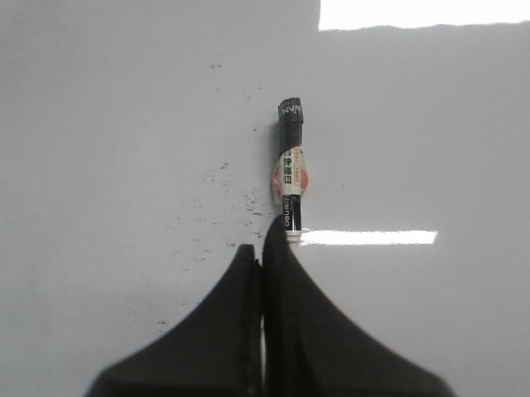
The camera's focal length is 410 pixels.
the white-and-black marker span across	1.7 cm
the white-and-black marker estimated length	11.4 cm
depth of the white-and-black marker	32.4 cm
